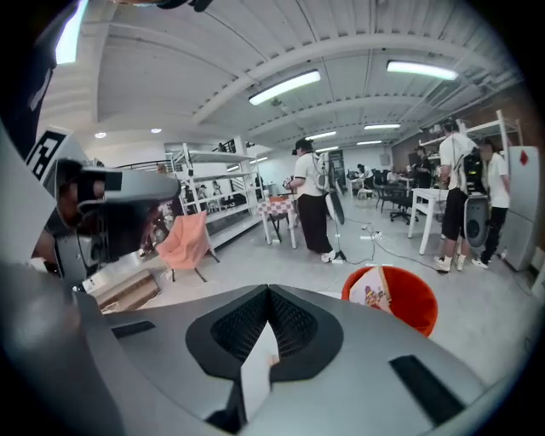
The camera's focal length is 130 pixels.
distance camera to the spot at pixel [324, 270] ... 4 ft.
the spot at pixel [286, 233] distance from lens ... 8 ft.
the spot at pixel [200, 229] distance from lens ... 5 ft.
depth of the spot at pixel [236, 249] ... 7 ft.
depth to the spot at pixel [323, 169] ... 4 ft.
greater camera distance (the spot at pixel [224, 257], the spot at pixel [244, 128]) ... The spot at pixel [244, 128].
